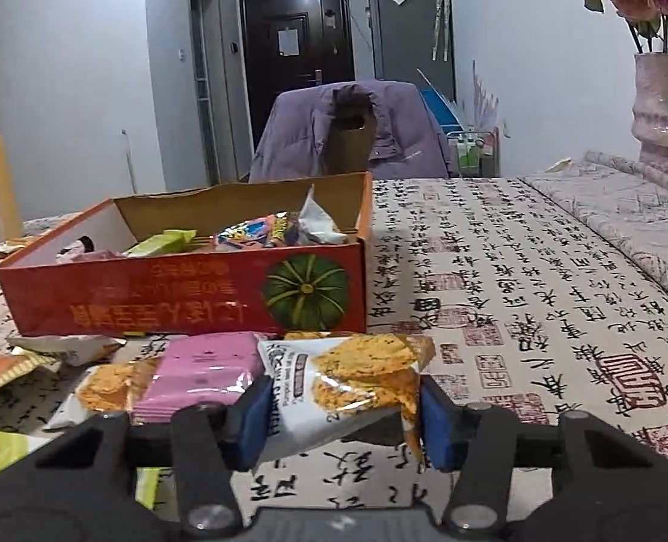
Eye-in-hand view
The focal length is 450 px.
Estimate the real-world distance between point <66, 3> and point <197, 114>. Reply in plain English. About 145.8 centimetres apart.
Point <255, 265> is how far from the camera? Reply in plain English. Close to 28.4 centimetres.
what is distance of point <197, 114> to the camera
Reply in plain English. 338.9 centimetres from the camera.
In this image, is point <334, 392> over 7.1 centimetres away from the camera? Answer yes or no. yes
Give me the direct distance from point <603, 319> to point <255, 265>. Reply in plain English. Looks like 25.5 centimetres.
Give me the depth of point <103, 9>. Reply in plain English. Roughly 231.4 centimetres from the viewpoint.
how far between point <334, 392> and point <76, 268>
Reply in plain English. About 26.0 centimetres, straight-line.
